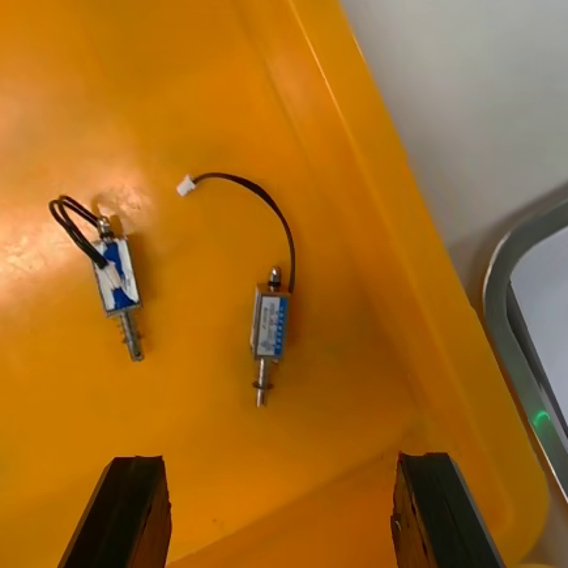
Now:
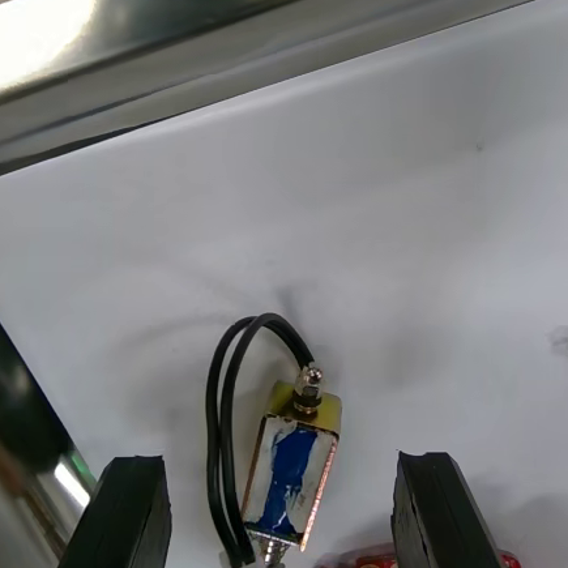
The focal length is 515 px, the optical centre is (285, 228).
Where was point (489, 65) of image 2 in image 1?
out of view
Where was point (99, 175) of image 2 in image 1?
[553, 244]
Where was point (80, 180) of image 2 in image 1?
[547, 247]
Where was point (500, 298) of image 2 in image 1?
out of view
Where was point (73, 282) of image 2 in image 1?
[544, 289]
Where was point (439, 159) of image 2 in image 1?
out of view
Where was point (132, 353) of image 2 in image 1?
[566, 318]
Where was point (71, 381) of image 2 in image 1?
[542, 335]
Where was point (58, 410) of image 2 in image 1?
[537, 350]
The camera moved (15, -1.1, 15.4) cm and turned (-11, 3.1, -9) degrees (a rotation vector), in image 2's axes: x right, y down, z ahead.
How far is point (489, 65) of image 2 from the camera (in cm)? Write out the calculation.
Same point in image 1: out of view, so can't triangulate
Depth ≈ 9.9 cm
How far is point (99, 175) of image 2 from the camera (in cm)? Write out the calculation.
Same point in image 1: (553, 244)
Lens distortion: small
With the camera's turn undone = (553, 244) rotated by (11, -3.1, 9) degrees = (522, 185)
Disparity in x = 522 − 99 = 423 px
Pixels from centre = 522 − 285 = 237 px
Depth = (focal length × move right − pixels from centre × move ahead) ÷ disparity = (515 × 15 − 237 × 15.4) ÷ 423 = (7725 − 3649.8) ÷ 423 = 4075.2 ÷ 423 = 9.6 cm
